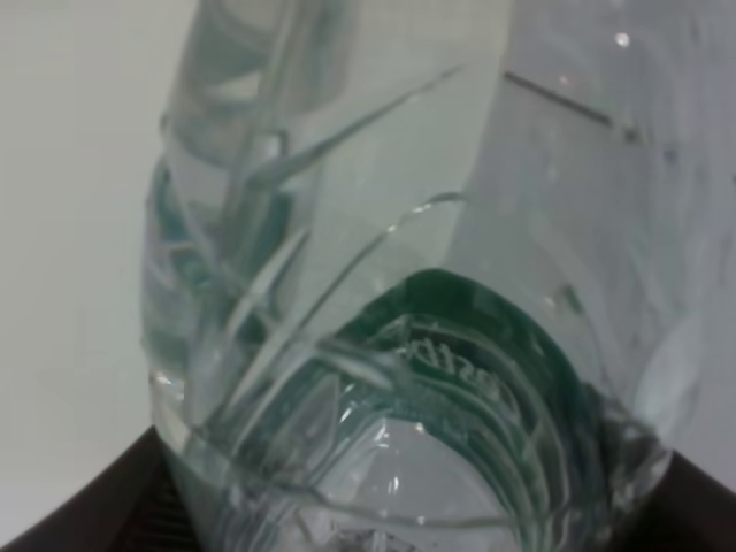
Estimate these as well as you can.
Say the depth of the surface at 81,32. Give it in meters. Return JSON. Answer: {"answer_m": 0.224}
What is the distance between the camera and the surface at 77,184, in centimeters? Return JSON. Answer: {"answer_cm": 24.4}
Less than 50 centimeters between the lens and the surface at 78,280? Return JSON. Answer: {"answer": true}
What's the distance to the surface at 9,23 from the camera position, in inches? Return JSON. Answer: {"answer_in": 8.1}
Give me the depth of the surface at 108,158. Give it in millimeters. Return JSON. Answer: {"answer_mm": 250}
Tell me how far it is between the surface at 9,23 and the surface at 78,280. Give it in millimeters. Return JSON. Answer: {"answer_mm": 90}
